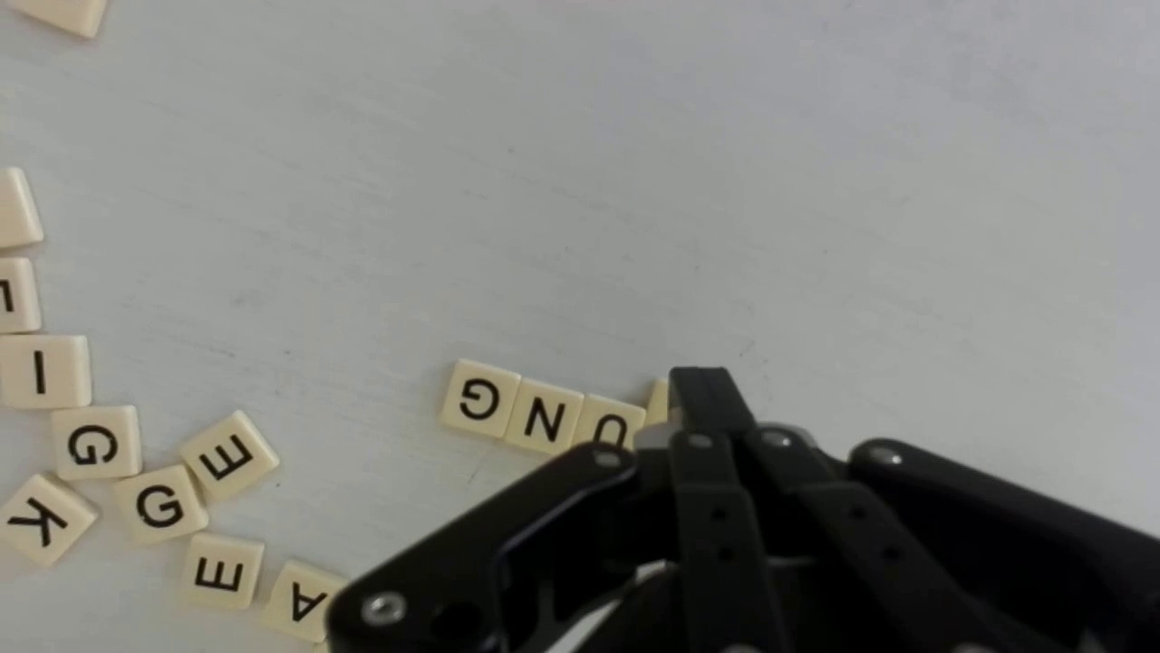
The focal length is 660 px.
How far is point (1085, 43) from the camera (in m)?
0.199
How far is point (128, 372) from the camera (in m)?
0.176
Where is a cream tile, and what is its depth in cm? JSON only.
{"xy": [50, 515], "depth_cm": 17.4}
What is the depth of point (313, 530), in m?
0.187
